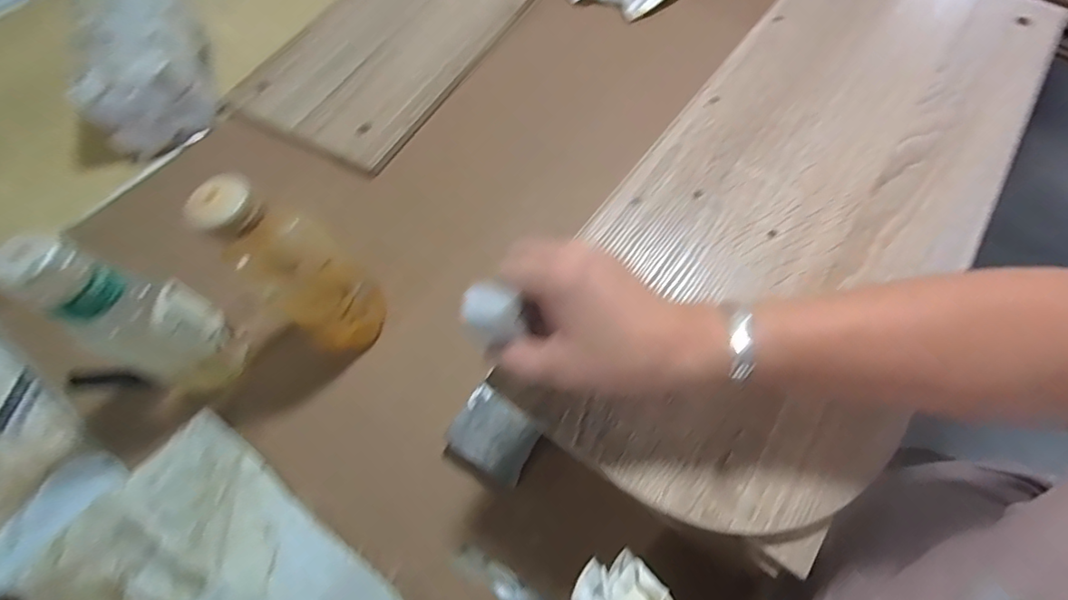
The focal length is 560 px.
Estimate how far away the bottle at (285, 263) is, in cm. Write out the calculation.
Edge pixels: (207, 178), (374, 343)
True size ≈ 18.5 cm
Apparent size = √((374 - 207)² + (343 - 178)²) = 235 px
Depth = focal length · true size / apparent size = 560 · 18.5 / 235 = 44.1 cm
